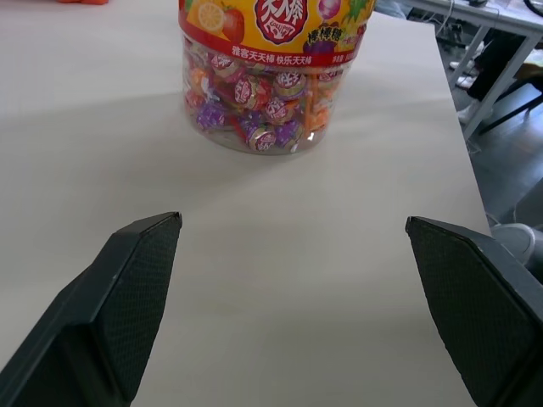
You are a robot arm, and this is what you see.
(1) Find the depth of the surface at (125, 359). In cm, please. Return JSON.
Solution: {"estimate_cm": 6.5}
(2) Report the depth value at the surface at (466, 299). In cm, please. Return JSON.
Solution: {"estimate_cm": 7.2}
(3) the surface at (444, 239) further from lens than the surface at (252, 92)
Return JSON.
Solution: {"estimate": false}
